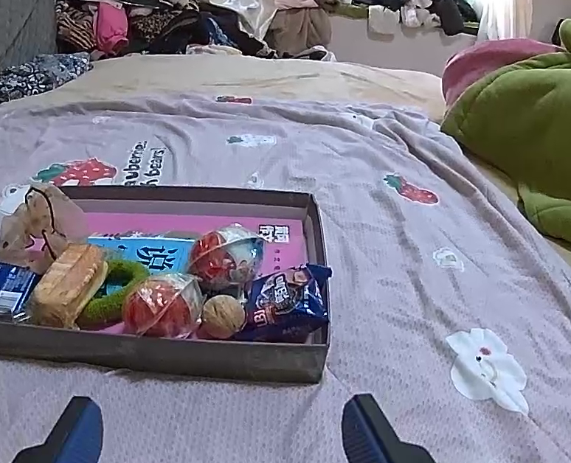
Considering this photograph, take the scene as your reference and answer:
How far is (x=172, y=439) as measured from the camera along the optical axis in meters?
0.253

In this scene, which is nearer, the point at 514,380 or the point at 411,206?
the point at 514,380

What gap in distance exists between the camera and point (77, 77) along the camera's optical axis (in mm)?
1265

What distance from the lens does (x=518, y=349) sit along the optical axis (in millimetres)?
341

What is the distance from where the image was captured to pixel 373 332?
13.88 inches

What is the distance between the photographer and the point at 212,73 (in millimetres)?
1262

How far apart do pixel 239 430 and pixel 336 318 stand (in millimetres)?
135

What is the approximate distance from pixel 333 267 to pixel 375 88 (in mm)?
912

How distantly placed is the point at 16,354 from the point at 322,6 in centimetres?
266.1

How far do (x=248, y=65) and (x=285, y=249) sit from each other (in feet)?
3.594

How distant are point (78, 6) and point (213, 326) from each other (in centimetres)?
179.0

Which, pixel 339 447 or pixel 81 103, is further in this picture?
pixel 81 103

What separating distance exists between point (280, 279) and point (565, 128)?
1.618 ft

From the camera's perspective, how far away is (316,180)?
56.9cm

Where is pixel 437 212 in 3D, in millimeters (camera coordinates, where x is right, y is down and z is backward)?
(188, -26, -537)

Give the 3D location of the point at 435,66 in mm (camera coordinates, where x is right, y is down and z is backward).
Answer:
(986, -1075, -2691)

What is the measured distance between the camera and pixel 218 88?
1.089m

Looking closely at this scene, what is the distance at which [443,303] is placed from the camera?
38.9 cm

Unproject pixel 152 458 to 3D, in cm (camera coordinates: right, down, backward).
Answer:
(-7.7, 13.5, -23.7)

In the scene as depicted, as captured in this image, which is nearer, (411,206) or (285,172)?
(411,206)

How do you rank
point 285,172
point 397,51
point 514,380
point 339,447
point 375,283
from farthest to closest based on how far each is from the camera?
point 397,51 → point 285,172 → point 375,283 → point 514,380 → point 339,447

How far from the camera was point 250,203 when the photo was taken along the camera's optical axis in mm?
485

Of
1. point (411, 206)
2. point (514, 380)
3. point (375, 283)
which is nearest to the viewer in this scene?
point (514, 380)
